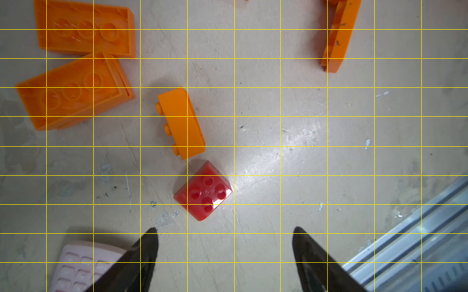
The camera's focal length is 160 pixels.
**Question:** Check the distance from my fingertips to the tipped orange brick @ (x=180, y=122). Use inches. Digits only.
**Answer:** 3.0

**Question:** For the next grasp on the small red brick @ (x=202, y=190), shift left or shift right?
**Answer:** left

